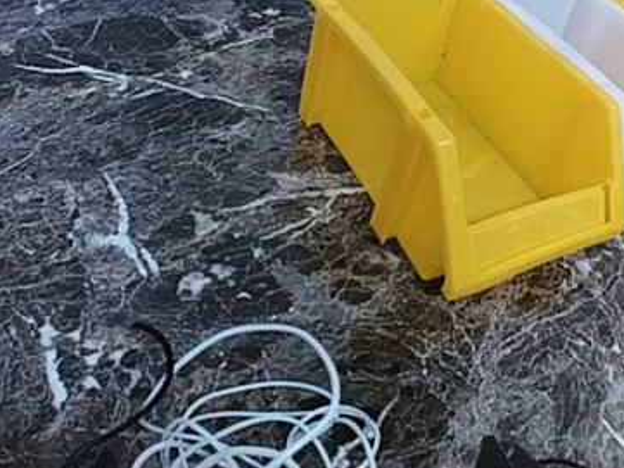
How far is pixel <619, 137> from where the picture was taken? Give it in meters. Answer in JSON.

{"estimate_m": 0.268}

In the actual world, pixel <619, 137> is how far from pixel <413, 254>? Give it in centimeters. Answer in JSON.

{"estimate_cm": 12.1}

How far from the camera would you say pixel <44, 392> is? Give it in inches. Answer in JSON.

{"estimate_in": 8.2}

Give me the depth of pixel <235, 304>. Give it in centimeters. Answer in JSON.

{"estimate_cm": 25.2}

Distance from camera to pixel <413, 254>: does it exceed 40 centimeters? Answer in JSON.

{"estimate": false}

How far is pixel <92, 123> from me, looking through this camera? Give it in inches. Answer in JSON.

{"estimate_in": 12.3}

